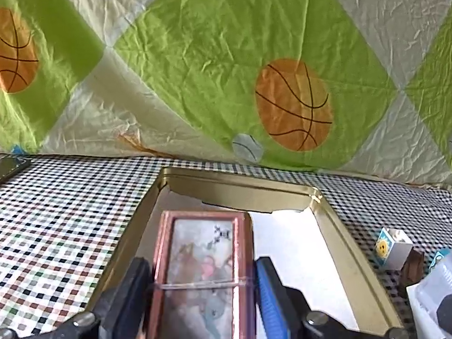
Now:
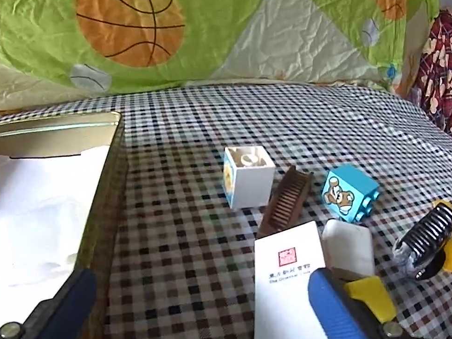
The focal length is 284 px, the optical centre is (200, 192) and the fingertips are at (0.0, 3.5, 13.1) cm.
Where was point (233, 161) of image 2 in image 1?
[390, 237]
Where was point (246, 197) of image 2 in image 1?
[393, 263]
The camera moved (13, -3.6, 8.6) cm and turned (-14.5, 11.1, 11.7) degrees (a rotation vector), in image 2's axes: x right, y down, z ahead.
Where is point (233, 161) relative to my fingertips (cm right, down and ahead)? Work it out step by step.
In image 1: (390, 237)
Lens distortion: too large to triangulate
Depth by eye ≈ 20.6 cm
Right of the camera = (x − centre x) × depth / focal length = (233 − 200) × 20.6 / 284 = 2.4 cm
Down from the camera = (y − centre y) × depth / focal length = (161 − 192) × 20.6 / 284 = -2.2 cm
From the fingertips = (right, down, depth) − fingertips = (2.4, -2.2, 20.6) − (0.0, 3.5, 13.1) = (2.4, -5.7, 7.5) cm
Would the fingertips close on that exact spot? no
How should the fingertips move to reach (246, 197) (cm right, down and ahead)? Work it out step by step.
In image 1: (393, 263)
Lens distortion: too large to triangulate
Depth by eye ≈ 21.6 cm
Right of the camera = (x − centre x) × depth / focal length = (246 − 200) × 21.6 / 284 = 3.5 cm
Down from the camera = (y − centre y) × depth / focal length = (197 − 192) × 21.6 / 284 = 0.4 cm
From the fingertips = (right, down, depth) − fingertips = (3.5, 0.4, 21.6) − (0.0, 3.5, 13.1) = (3.5, -3.1, 8.5) cm
Would the fingertips close on that exact spot? no
